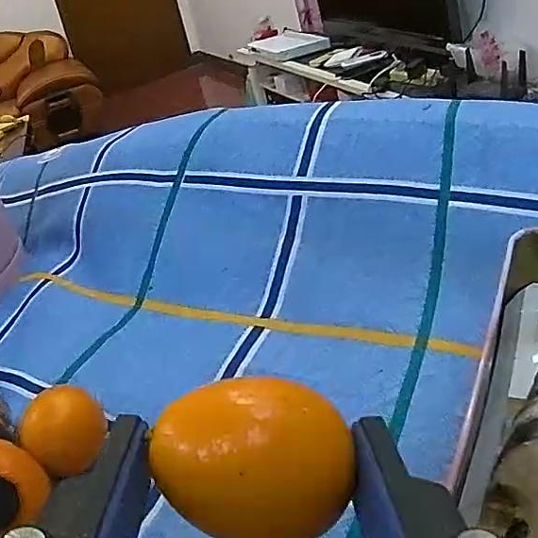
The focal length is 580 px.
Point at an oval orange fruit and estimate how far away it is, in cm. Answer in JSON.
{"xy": [251, 460], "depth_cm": 10.1}
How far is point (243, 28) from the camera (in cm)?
326.2
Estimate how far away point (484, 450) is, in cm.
18.1
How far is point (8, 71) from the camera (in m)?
3.309
